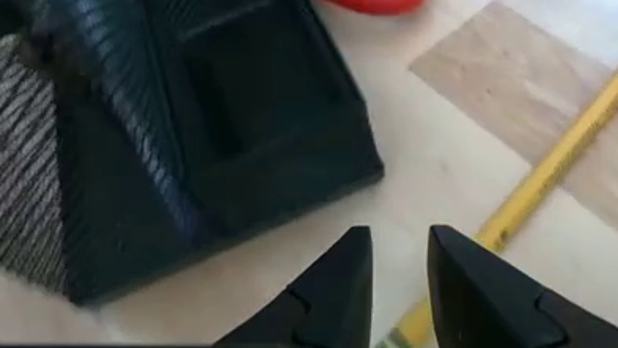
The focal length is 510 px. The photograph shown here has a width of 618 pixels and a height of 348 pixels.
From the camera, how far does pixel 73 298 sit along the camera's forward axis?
0.535ft

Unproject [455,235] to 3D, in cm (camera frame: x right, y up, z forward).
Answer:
(2.9, -1.2, 9.8)

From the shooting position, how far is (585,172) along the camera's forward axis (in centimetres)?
14.6

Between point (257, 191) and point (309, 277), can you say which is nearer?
point (309, 277)

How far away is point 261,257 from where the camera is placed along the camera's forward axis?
16.1cm

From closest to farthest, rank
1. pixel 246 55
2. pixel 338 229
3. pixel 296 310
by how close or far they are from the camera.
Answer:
pixel 296 310, pixel 338 229, pixel 246 55

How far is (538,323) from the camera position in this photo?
0.205 feet

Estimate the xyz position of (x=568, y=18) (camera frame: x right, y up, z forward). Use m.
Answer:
(0.095, 0.057, 0.177)

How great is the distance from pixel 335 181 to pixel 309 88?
0.129 ft

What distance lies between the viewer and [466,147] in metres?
0.161

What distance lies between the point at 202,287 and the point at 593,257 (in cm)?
11.5

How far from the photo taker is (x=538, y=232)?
0.140m

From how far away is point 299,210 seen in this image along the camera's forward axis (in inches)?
6.30

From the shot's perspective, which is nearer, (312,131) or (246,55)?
(312,131)

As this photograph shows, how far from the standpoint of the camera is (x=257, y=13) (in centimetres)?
20.2

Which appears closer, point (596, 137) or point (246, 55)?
point (596, 137)

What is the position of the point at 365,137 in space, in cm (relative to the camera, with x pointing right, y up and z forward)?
(1.7, 1.1, 15.0)

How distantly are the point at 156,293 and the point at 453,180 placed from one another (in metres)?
0.099

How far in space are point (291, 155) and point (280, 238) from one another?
31 millimetres

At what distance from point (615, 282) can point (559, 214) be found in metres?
0.023

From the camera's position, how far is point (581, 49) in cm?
16.8

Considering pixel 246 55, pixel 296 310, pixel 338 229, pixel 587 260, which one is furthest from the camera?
pixel 246 55

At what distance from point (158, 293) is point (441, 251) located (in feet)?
0.342
